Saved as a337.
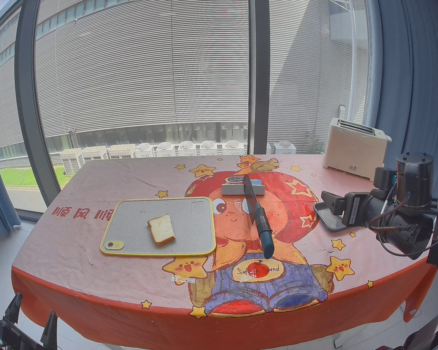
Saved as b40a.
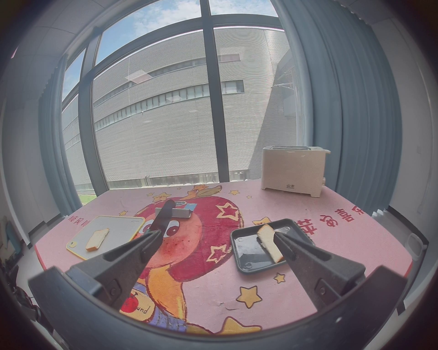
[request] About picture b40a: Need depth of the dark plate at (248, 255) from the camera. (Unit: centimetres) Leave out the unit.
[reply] 19.3
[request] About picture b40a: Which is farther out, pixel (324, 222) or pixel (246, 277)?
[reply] pixel (324, 222)
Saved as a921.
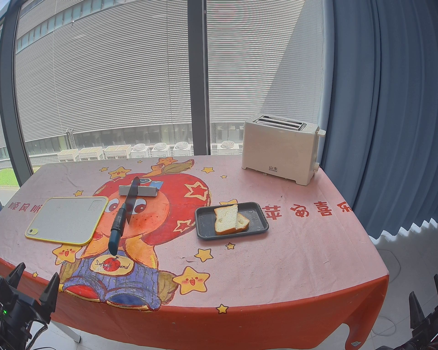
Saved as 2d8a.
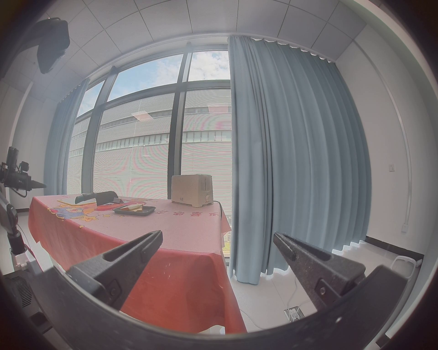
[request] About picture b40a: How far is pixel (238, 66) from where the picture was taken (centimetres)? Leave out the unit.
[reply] 63.4
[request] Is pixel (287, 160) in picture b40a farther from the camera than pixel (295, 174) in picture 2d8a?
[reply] no
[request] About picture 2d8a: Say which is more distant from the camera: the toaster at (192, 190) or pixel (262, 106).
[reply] pixel (262, 106)
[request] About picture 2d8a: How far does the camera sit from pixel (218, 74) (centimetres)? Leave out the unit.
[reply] 115.6
